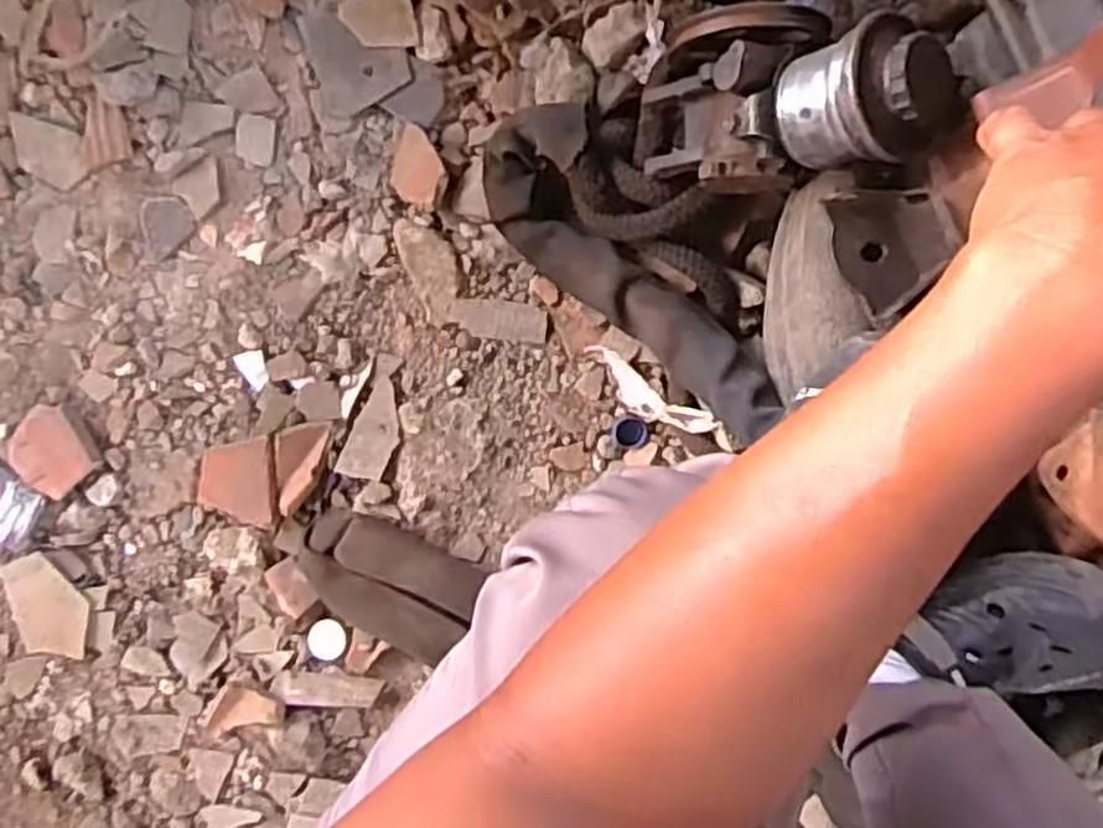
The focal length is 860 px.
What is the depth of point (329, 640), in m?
0.880
